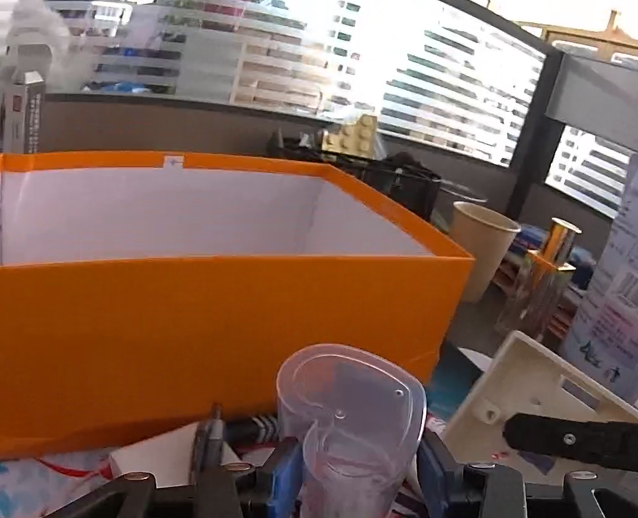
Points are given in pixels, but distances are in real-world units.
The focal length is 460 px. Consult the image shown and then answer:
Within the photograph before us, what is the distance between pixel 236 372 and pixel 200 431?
0.034m

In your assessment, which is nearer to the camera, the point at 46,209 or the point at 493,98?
the point at 46,209

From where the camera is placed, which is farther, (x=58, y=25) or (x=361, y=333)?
(x=58, y=25)

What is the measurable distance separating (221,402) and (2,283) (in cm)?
12.2

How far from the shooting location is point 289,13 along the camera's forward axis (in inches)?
19.01

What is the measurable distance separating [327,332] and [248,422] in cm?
6.3

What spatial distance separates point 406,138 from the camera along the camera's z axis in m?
0.604

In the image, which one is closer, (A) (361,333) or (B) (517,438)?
(B) (517,438)

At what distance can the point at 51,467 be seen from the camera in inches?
7.17

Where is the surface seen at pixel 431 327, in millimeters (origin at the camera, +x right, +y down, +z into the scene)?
(68, 41, 274)

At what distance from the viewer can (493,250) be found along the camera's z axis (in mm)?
453

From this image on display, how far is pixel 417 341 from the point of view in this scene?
10.77 inches

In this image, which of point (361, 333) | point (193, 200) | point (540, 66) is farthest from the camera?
point (540, 66)

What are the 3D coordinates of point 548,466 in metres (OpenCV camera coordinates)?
(0.095, 0.084, 0.161)

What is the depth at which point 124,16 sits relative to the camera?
1.382 ft

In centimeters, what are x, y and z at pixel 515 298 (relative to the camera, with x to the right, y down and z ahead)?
(18.6, 3.4, 41.5)

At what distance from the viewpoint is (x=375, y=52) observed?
0.538 meters

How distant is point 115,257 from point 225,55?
26.4 cm

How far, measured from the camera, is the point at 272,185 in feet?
1.314

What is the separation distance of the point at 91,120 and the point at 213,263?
370 millimetres

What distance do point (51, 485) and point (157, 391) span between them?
73mm

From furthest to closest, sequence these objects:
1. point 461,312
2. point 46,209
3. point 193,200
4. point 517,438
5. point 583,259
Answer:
point 583,259
point 461,312
point 193,200
point 46,209
point 517,438

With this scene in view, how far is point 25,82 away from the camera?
0.349 m
